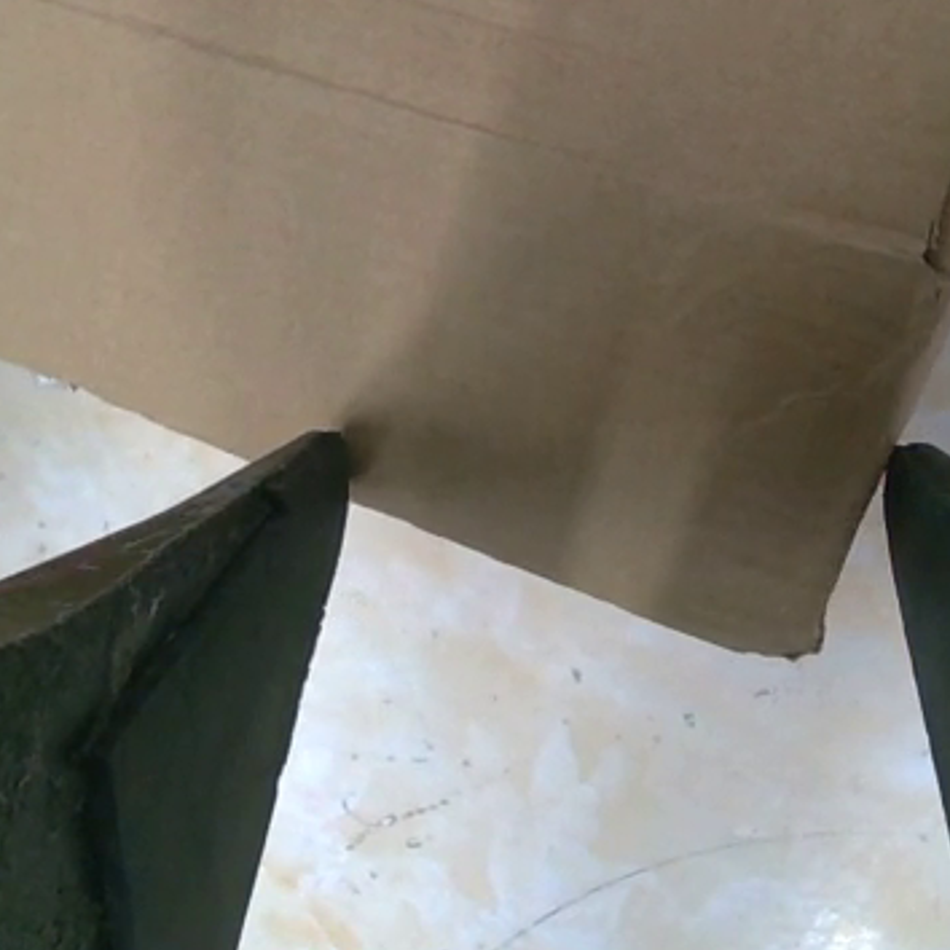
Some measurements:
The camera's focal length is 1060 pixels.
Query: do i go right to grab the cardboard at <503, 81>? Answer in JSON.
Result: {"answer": false}
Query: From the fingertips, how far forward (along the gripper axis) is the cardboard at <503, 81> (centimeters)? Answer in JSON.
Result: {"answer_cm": 2.9}
